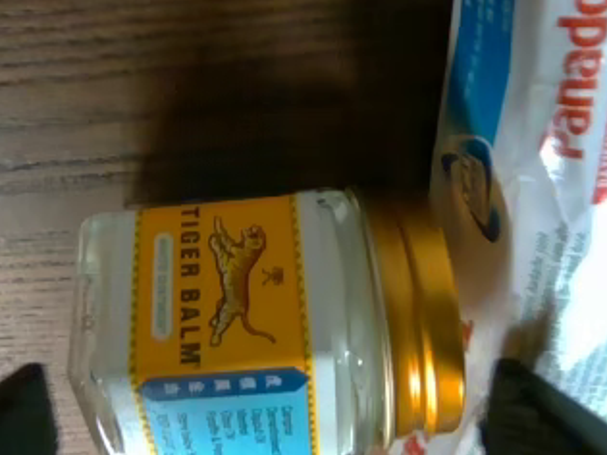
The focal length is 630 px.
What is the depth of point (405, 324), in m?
0.085
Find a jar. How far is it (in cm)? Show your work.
Location: (266, 347)
Edges: (70, 356), (457, 315)
Size in pixels = sqrt((457 - 70)^2 + (356 - 315)^2) = 389 px
True size ≈ 5.2 cm
Depth = focal length * true size / size in pixels = 630 * 5.2 / 389 = 8.4 cm
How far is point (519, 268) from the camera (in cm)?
8.3
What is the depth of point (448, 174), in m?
0.095
